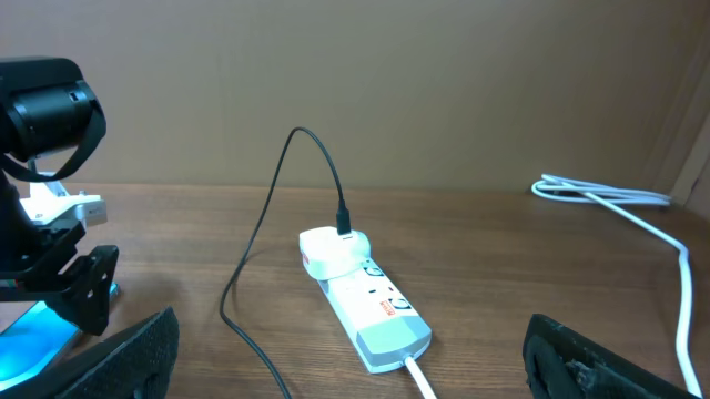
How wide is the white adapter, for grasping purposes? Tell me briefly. Best guess: 6.5cm.
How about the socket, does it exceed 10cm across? No
